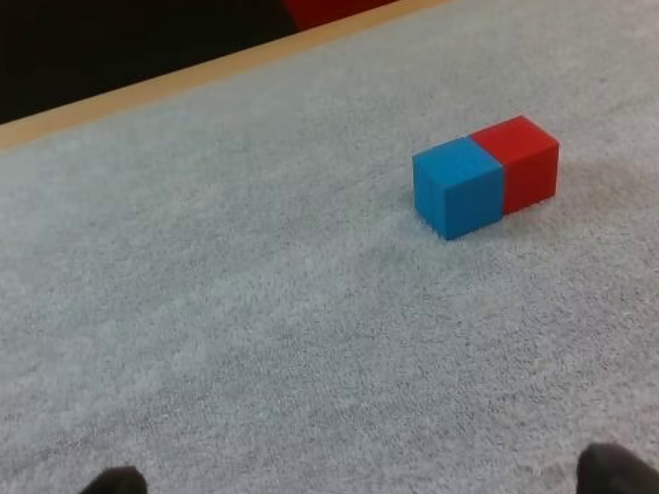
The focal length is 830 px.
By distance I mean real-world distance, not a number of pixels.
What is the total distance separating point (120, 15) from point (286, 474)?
0.611m

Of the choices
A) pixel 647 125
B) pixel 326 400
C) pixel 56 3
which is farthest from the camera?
pixel 56 3

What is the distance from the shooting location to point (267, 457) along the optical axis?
37.8 cm

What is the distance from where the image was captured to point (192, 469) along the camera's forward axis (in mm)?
378

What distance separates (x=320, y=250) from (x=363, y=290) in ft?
0.145

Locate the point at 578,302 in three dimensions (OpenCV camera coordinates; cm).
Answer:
(12.7, 2.8, 42.8)

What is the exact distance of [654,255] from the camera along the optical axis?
1.469 ft

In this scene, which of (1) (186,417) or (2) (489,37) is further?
(2) (489,37)

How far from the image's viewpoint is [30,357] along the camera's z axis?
0.449m

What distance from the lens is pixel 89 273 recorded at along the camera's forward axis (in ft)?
1.636

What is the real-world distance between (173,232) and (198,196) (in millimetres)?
38

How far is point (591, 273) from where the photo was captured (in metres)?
0.443

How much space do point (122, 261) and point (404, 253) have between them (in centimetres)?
17.0

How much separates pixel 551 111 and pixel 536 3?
0.554 feet

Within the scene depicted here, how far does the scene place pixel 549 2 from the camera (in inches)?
27.37

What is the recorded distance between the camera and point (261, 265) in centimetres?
48.5

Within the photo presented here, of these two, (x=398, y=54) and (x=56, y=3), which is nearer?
(x=398, y=54)

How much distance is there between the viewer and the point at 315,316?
0.447m

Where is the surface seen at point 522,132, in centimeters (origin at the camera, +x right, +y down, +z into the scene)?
(11.1, -6.6, 48.6)

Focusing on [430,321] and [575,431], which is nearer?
[575,431]

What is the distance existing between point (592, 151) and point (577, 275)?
4.58 inches

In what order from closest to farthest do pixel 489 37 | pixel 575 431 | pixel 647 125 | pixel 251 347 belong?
pixel 575 431
pixel 251 347
pixel 647 125
pixel 489 37

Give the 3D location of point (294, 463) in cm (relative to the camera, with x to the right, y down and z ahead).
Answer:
(-1.6, 9.7, 37.4)
